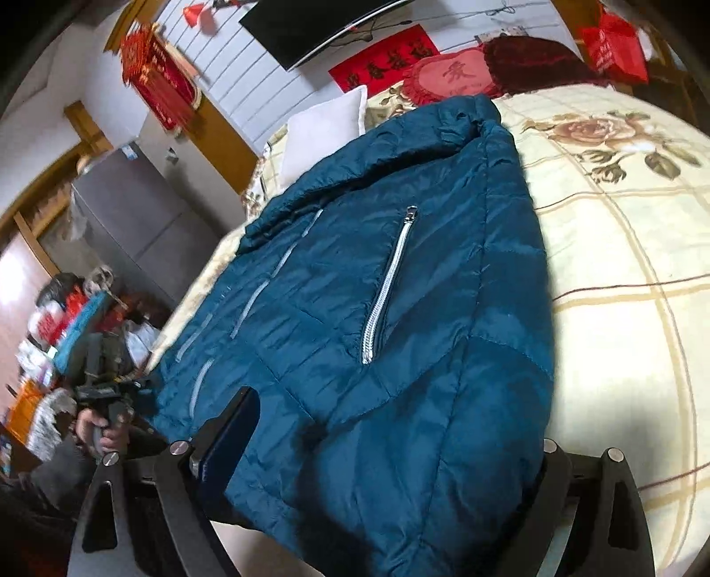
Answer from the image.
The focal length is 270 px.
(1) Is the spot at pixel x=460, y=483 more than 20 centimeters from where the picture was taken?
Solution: nope
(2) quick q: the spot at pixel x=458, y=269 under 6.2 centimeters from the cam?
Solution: nope
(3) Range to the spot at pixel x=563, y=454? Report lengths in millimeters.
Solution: 62 millimeters
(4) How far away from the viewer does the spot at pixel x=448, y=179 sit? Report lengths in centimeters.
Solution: 23.0 centimeters
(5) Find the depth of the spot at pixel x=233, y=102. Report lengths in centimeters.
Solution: 105.6 centimeters
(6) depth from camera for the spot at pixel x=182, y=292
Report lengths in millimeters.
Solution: 1348 millimeters
